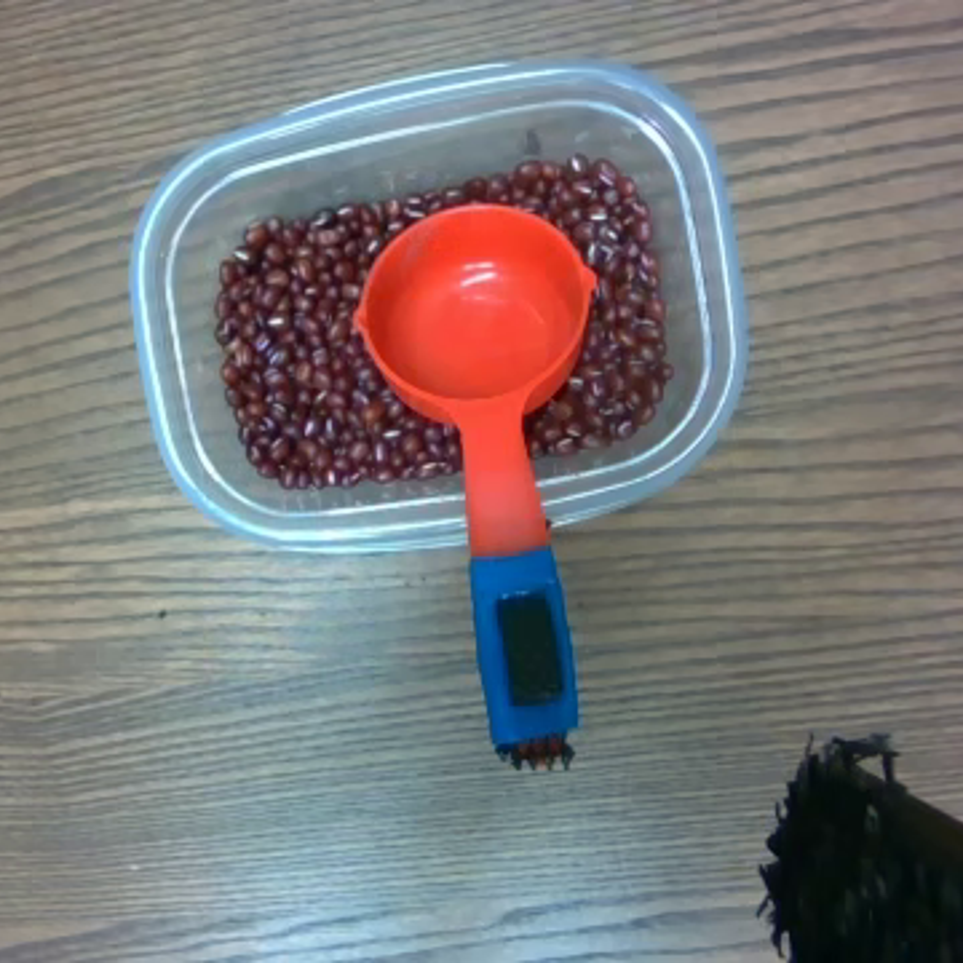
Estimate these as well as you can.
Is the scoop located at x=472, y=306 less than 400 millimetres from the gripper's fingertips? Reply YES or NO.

YES.

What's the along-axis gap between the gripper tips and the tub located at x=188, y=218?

175 millimetres.

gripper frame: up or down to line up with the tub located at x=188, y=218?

Up.

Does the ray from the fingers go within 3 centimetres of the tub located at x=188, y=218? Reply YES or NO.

NO.

